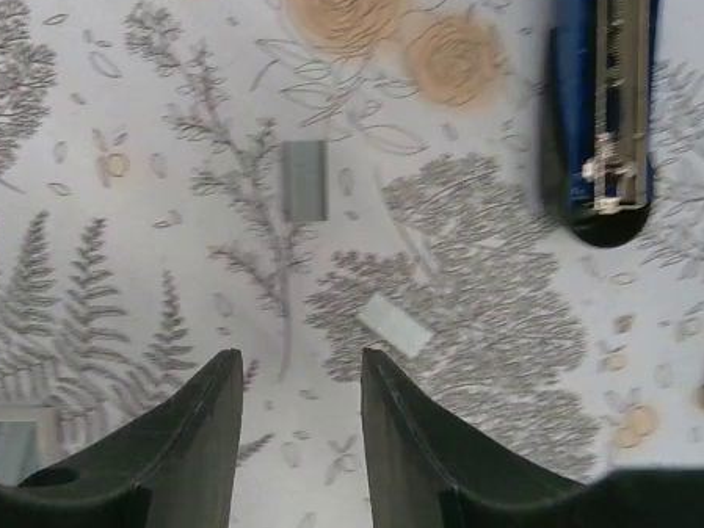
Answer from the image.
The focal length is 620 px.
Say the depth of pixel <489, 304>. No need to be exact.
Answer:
Maybe 21 cm.
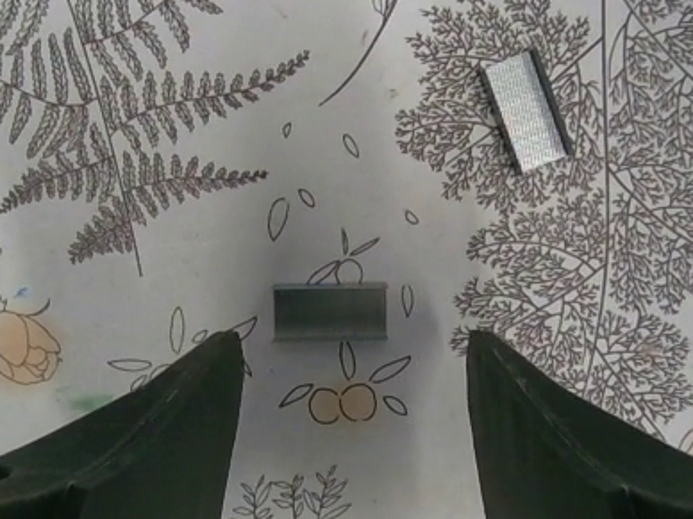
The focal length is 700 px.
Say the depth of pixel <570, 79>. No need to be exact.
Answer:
Maybe 16 cm.
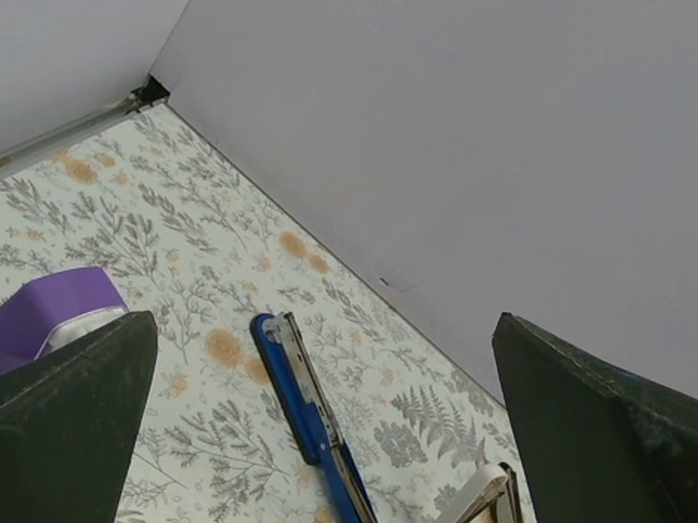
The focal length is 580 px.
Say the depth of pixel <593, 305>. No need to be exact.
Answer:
Maybe 73 cm.
